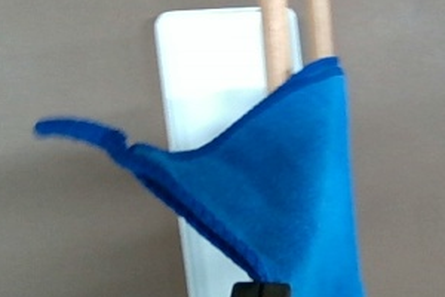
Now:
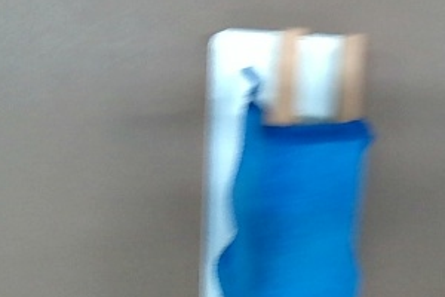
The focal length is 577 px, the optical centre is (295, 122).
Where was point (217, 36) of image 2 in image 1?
[160, 18]
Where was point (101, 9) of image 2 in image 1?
[31, 4]
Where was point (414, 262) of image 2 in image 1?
[384, 216]
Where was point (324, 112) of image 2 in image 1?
[279, 80]
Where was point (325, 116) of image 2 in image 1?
[281, 84]
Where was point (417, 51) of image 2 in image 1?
[351, 12]
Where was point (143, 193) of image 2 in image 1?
[108, 196]
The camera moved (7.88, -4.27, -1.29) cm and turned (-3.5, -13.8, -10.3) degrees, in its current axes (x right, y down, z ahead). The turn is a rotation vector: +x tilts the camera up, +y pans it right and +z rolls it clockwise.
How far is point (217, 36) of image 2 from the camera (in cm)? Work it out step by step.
Same point in image 1: (160, 18)
Lens distortion: small
With the camera's turn undone = (160, 18) rotated by (3.5, 13.8, 10.3) degrees = (323, -26)
Shift in x = 323 - 217 = 106 px
Pixels from centre = 323 - 295 = 28 px
Depth = (focal length * move right - pixels from centre * move ahead) / shift = (577 * 7.88 - 28 * (-1.29)) / 106 = (4546.76 - (-36.12)) / 106 = 4582.88 / 106 = 43.2 cm
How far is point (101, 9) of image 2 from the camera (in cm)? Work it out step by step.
Same point in image 1: (31, 4)
Lens distortion: small
With the camera's turn undone = (31, 4) rotated by (3.5, 13.8, 10.3) degrees = (208, -54)
Shift in x = 208 - 101 = 107 px
Pixels from centre = 208 - 295 = -87 px
Depth = (focal length * move right - pixels from centre * move ahead) / shift = (577 * 7.88 - (-87) * (-1.29)) / 107 = (4546.76 - 112.23) / 107 = 4434.53 / 107 = 41.4 cm
